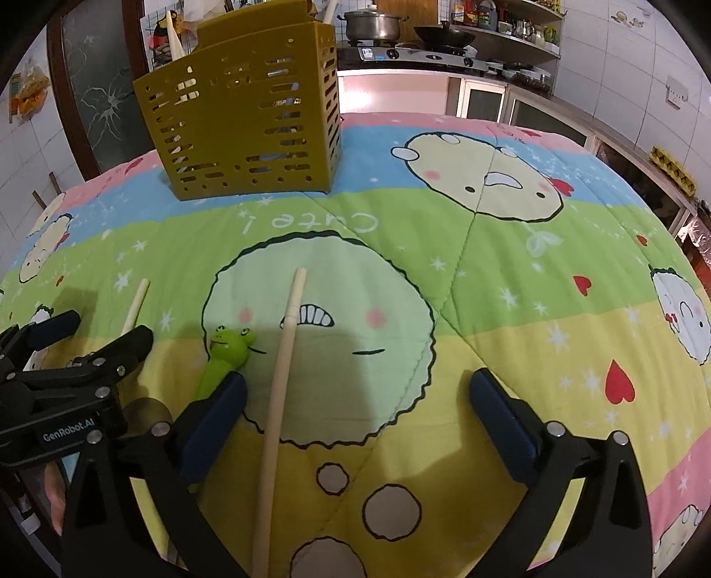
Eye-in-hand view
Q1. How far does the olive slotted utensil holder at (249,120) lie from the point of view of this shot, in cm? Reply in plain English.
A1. The olive slotted utensil holder at (249,120) is at a depth of 15.3 centimeters.

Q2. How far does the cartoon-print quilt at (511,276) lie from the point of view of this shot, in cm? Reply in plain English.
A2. The cartoon-print quilt at (511,276) is at a depth of 13.3 centimeters.

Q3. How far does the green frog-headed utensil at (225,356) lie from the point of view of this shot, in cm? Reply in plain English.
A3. The green frog-headed utensil at (225,356) is at a depth of 10.4 centimeters.

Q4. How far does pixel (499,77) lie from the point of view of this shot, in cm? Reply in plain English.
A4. Pixel (499,77) is at a depth of 100.5 centimeters.

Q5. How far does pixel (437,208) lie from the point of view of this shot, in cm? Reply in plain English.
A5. Pixel (437,208) is at a depth of 17.1 centimeters.

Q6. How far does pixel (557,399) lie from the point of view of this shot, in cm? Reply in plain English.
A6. Pixel (557,399) is at a depth of 9.1 centimeters.

